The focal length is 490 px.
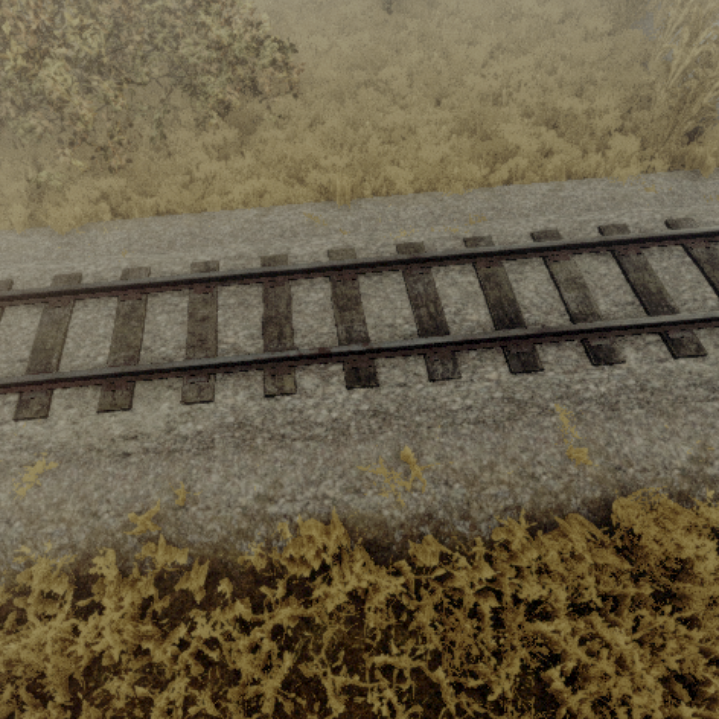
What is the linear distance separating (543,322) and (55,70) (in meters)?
8.25

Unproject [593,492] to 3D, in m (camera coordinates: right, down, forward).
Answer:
(2.62, 1.53, 5.64)

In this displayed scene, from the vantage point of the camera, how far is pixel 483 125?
33.3ft

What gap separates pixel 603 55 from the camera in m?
11.8

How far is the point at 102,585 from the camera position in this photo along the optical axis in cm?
496

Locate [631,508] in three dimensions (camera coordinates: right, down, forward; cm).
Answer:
(293, 164, 545)

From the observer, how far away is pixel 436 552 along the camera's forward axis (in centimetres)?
535

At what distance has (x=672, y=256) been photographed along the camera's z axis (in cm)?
763

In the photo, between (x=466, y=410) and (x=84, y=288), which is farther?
(x=84, y=288)

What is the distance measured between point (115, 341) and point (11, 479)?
2.09 m

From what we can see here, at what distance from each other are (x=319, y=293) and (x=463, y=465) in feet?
10.3

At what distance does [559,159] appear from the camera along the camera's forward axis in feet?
31.6

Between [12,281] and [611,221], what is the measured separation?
30.2ft

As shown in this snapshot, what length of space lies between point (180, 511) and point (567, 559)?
4318 millimetres

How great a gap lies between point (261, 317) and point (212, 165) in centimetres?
467

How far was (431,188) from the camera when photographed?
9218 mm

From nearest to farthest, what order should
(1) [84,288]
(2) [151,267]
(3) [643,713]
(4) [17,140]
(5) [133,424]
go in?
(3) [643,713], (5) [133,424], (1) [84,288], (2) [151,267], (4) [17,140]

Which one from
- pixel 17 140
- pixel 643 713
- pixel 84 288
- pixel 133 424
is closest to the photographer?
pixel 643 713

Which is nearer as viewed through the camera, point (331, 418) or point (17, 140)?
point (331, 418)

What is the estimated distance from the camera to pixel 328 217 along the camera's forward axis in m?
8.28

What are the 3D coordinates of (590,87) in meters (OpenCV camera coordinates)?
(4.79, -5.66, 11.15)

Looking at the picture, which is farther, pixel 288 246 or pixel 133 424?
pixel 288 246

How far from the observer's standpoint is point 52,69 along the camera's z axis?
7551 millimetres
